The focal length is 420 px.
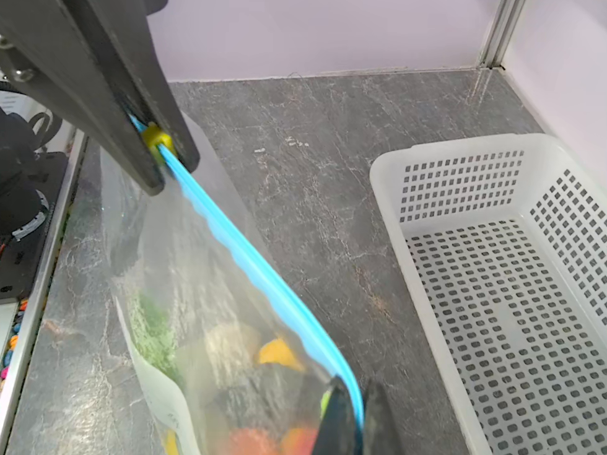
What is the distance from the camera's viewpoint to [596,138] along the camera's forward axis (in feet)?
1.916

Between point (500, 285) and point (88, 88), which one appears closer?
point (88, 88)

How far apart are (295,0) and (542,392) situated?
2.079 feet

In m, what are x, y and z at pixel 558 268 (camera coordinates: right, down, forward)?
(0.312, 0.047, 0.484)

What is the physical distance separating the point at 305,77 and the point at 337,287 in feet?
1.275

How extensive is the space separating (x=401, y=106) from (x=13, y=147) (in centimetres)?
52.0

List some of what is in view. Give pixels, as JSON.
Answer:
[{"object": "zipper", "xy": [262, 265]}]

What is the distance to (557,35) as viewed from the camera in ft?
2.076

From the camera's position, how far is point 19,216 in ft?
1.572

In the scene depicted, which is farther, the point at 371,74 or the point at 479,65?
the point at 479,65

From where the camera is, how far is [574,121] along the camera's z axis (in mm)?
623

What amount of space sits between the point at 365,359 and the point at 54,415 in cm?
28.0

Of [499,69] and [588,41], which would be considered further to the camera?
[499,69]

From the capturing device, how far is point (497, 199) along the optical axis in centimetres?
52.0

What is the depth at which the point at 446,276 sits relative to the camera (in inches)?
19.03

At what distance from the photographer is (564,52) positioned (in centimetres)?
62.0

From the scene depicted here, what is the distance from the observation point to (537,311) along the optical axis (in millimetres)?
459

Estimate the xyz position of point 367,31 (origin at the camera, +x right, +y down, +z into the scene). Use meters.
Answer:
(0.121, -0.343, 0.734)
